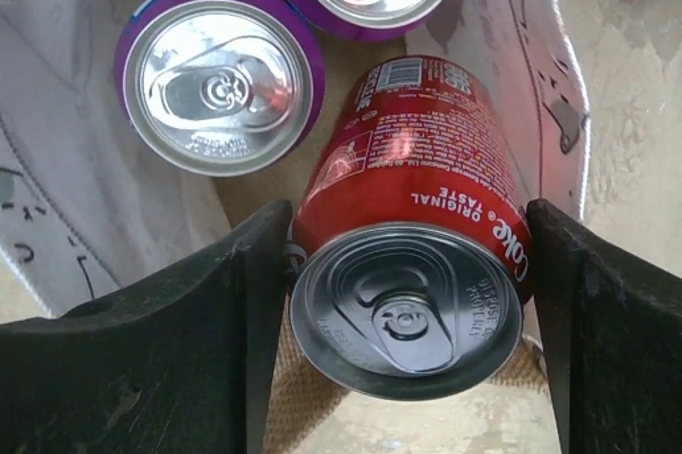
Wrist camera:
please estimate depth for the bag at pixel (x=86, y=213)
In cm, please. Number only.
15.0

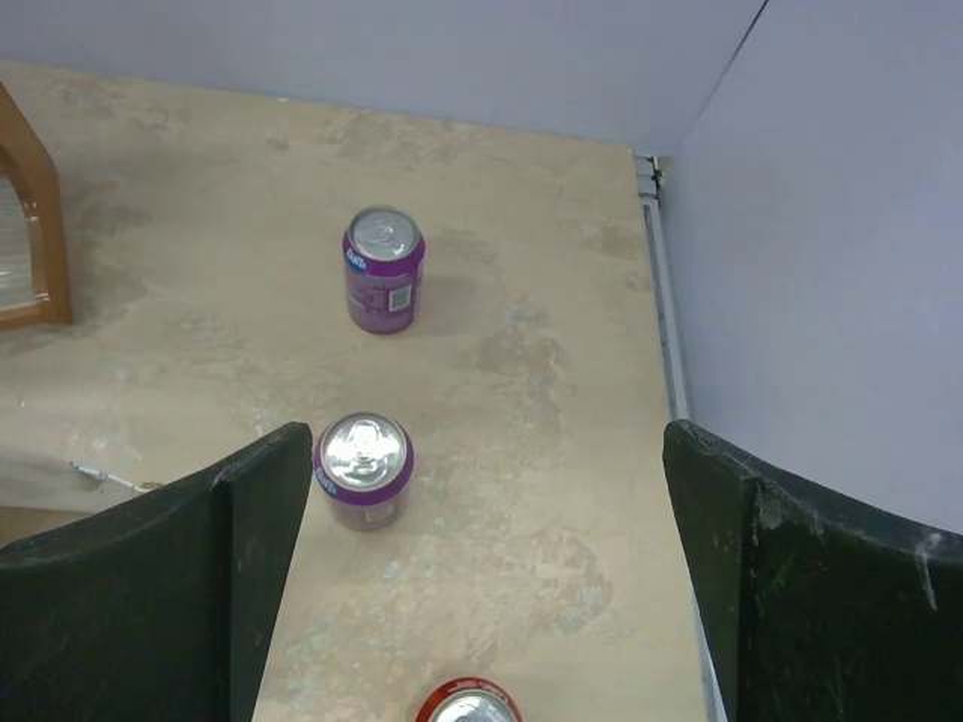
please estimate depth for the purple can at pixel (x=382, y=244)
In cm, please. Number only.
45.2

